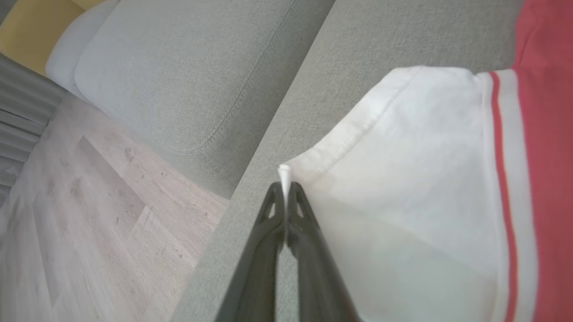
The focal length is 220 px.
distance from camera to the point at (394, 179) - 14.5 cm
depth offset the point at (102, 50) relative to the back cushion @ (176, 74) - 31.2 cm
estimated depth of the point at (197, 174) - 37.4 cm
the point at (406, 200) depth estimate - 13.7 cm
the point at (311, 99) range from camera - 22.2 cm
